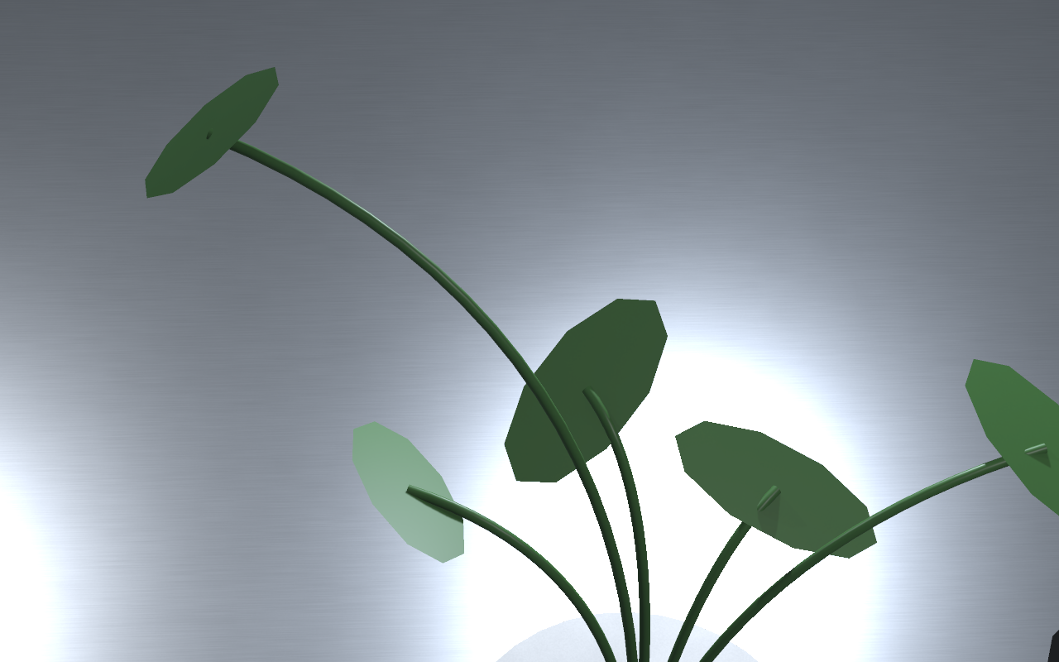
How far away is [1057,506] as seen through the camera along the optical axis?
0.97 meters

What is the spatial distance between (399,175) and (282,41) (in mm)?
112

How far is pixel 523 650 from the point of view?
3.629ft

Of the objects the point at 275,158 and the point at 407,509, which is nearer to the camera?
the point at 275,158

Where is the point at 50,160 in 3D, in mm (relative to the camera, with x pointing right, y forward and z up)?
(-248, 1416, 88)

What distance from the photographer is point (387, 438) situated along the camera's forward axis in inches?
39.38

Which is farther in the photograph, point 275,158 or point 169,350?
point 169,350

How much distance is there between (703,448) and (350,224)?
44.7 centimetres

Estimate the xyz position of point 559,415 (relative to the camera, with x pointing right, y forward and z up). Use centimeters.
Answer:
(1.0, 92.0, -2.8)

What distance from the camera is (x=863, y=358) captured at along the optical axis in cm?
137.3

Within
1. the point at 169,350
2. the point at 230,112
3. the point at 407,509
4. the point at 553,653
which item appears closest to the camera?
the point at 230,112

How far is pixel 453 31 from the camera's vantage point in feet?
4.89

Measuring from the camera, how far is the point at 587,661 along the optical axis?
110.5cm

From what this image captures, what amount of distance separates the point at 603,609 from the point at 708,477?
0.29m

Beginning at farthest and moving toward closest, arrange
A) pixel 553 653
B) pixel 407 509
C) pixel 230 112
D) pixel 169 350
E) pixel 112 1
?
pixel 112 1, pixel 169 350, pixel 553 653, pixel 407 509, pixel 230 112

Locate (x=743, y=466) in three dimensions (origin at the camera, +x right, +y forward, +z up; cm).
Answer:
(7.8, 99.9, -4.9)

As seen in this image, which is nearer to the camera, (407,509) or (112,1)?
(407,509)

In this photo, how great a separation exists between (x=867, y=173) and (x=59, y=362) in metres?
0.43

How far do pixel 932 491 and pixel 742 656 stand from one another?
16.1 cm

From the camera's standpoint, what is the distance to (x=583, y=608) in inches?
39.13

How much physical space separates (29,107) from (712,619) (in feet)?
1.51

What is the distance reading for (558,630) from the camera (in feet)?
3.65

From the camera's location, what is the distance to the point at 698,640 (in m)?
1.11
